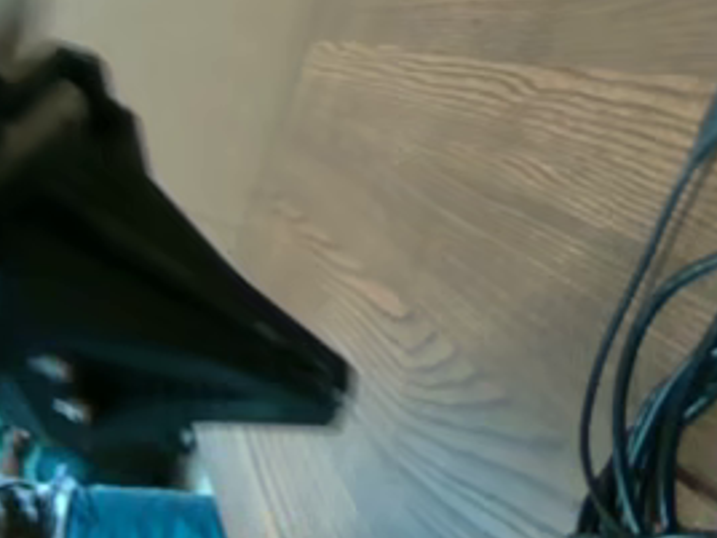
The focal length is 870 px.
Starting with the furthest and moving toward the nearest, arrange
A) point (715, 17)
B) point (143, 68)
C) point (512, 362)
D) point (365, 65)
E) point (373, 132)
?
point (143, 68) → point (365, 65) → point (373, 132) → point (512, 362) → point (715, 17)

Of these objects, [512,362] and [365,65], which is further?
[365,65]

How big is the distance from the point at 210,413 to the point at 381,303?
0.375 m

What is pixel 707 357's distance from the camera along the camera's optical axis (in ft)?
0.980

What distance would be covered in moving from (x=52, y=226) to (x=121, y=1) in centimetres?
77.6

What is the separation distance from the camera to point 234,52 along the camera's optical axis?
937 millimetres

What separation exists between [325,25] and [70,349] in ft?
2.491

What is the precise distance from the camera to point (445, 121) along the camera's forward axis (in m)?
0.568

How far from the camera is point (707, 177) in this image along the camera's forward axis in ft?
1.111

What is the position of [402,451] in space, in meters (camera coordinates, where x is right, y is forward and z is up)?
(0.026, 0.501, -0.103)

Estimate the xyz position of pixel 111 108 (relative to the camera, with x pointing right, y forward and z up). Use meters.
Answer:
(-0.061, 0.217, 0.040)

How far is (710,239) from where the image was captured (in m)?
0.329

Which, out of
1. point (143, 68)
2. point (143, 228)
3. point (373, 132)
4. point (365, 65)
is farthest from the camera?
point (143, 68)

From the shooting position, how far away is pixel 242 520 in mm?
703

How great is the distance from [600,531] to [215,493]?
0.522 meters

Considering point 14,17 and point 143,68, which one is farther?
point 143,68

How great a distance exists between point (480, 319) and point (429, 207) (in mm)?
114

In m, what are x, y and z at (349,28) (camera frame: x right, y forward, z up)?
(-0.008, 0.816, 0.229)

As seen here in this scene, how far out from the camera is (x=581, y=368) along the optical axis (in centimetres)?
37.7

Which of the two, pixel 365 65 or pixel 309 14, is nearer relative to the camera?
pixel 365 65

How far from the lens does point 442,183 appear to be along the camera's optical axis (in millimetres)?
549

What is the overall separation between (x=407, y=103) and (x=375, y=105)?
63mm

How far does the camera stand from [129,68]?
910mm
